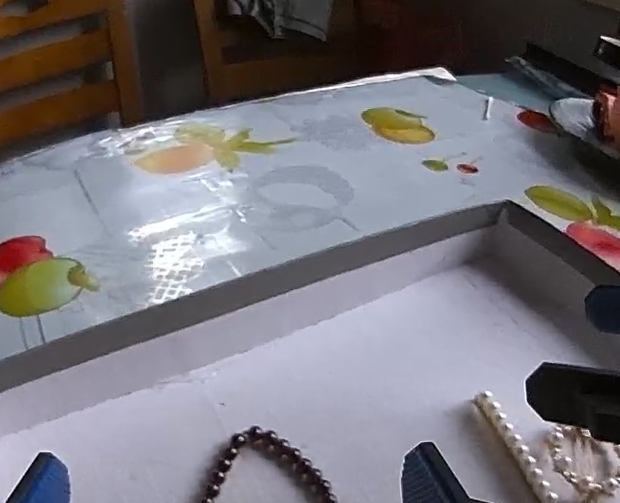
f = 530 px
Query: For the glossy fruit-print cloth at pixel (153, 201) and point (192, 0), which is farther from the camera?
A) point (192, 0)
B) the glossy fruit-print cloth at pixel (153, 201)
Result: A)
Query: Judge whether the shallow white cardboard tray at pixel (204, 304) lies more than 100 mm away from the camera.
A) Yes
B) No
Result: A)
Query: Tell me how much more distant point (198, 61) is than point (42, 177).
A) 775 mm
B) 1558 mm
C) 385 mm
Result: A)
